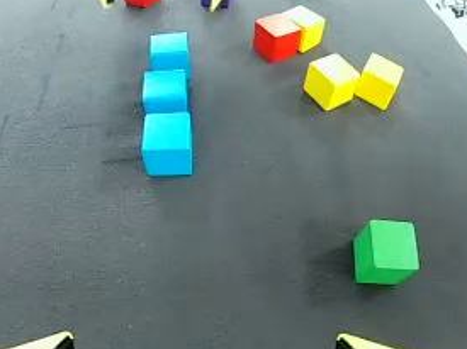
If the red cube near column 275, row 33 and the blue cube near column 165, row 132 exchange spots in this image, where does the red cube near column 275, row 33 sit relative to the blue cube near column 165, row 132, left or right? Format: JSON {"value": "left"}
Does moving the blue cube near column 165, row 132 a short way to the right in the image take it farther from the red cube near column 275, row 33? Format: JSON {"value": "no"}
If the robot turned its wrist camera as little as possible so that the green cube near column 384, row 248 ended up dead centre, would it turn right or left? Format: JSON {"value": "right"}
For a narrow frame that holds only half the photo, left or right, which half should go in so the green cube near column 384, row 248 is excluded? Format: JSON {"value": "left"}
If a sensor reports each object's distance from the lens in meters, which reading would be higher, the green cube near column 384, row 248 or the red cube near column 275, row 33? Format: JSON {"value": "the red cube"}
